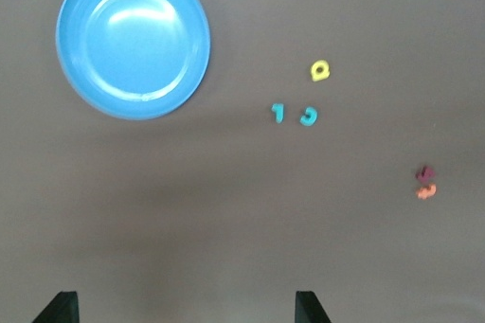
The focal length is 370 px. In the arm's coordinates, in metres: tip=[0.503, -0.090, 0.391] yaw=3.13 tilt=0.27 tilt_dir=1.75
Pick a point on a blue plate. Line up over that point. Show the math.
Blue plate: pixel (134, 37)
Going straight down, the gripper lands at: (189, 109)
Offset right in the image ≈ -0.071 m
Offset up in the image ≈ 0.100 m
Image right, in the arm's axes = (cos(yaw), sin(yaw)) = (cos(3.13), sin(3.13)) = (-1.000, 0.012)
Image up, in the arm's axes = (-sin(yaw), cos(yaw)) = (-0.012, -1.000)
Move = offset right × image right + offset up × image up = -0.071 × (-1.000, 0.012) + 0.100 × (-0.012, -1.000) = (0.070, -0.101) m
Target = tip + move = (0.503, -0.090) + (0.070, -0.101) = (0.573, -0.191) m
Length of the move = √(0.070² + (-0.101)²) = 0.123 m
Lined up before moving (within 0.02 m)? 0.123 ≥ 0.02, so no
